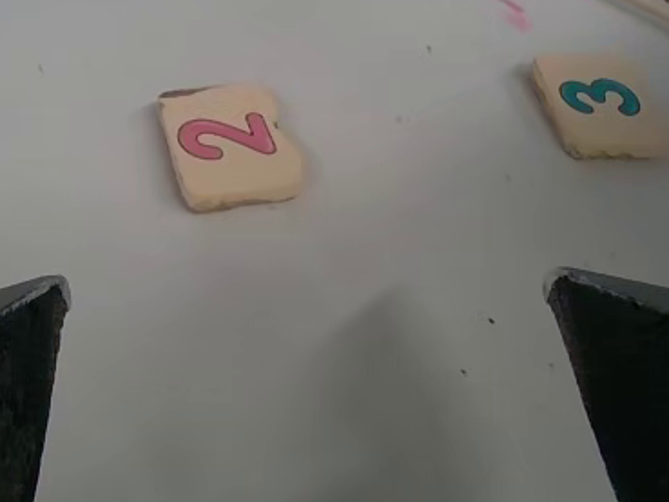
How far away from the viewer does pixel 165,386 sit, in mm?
120 mm
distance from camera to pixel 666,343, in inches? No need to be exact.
3 in
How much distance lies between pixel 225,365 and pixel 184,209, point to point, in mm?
37 mm
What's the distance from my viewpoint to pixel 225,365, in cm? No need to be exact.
13 cm
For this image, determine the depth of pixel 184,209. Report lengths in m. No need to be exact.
0.15 m
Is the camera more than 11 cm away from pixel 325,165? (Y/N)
Y
